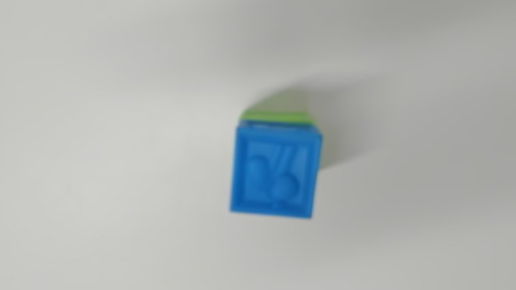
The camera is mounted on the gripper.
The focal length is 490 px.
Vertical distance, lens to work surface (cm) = 41
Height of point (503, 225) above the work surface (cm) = 0
